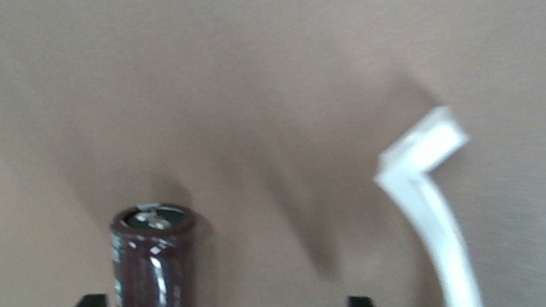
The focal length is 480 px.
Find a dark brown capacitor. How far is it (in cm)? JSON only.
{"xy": [153, 297], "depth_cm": 16.6}
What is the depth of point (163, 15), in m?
0.168
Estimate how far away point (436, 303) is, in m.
0.168
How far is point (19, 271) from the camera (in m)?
0.211
